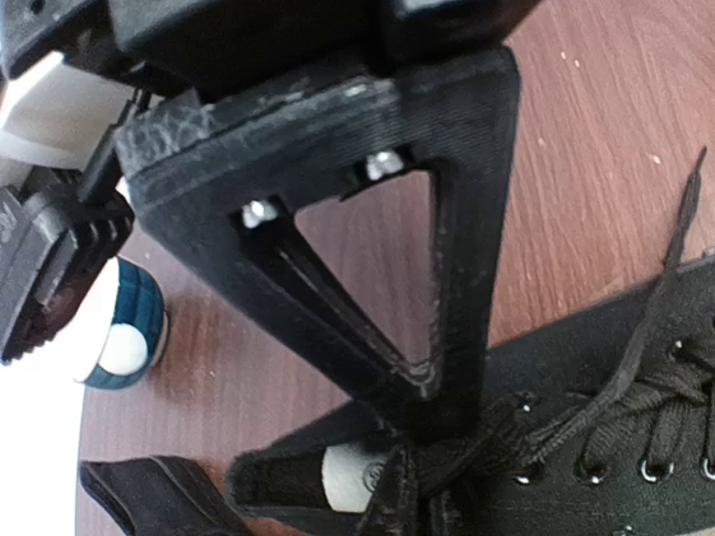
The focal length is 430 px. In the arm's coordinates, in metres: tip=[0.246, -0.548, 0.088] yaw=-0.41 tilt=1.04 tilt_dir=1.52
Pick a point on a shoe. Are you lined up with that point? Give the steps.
Shoe: at (653, 414)
Going straight down, the gripper lands at: (520, 462)
Gap right in the picture ≈ 0.053 m
Gap up in the picture ≈ 0.008 m
Picture right, in the arm's axes = (cos(yaw), sin(yaw)) = (cos(-0.41), sin(-0.41)) = (0.917, -0.399)
Picture up, in the arm's axes = (-sin(yaw), cos(yaw)) = (0.399, 0.917)
Move = gap right × picture right + gap up × picture up = 0.053 × (0.917, -0.399) + 0.008 × (0.399, 0.917) = (0.052, -0.014) m
Target = tip + move = (0.246, -0.548) + (0.052, -0.014) = (0.298, -0.562) m
Length of the move = √(0.052² + (-0.014)²) = 0.054 m
Lined up (within 0.02 m)? 0.054 ≥ 0.02, so no
